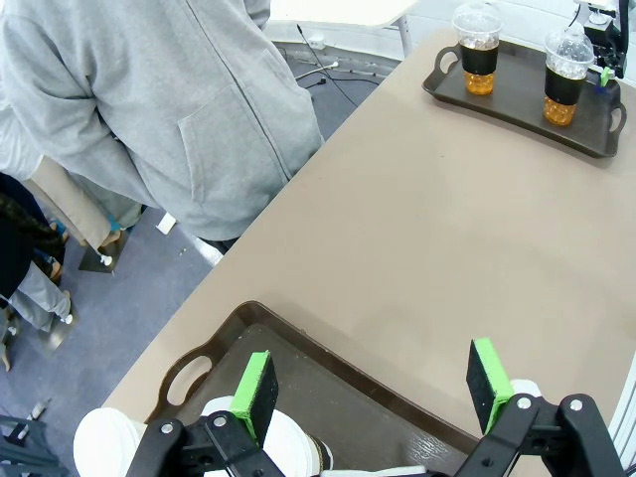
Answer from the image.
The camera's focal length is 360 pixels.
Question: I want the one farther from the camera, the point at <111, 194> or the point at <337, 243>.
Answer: point at <111, 194>

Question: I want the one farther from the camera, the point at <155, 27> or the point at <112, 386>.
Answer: point at <112, 386>

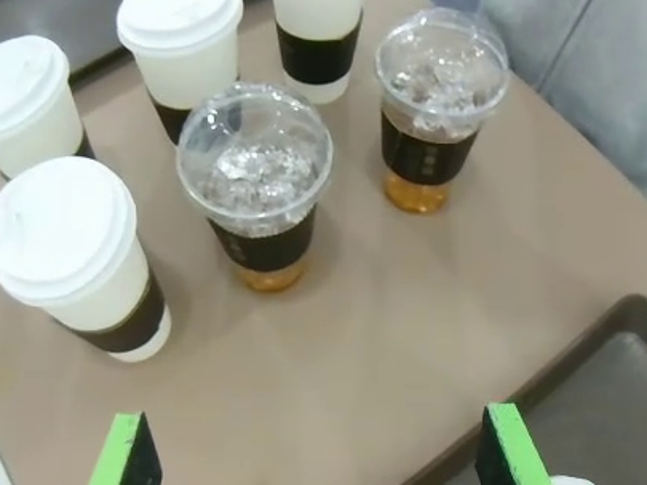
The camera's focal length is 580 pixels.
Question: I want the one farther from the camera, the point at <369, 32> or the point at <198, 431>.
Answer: point at <369, 32>

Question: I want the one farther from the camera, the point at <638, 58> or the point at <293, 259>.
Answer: point at <638, 58>

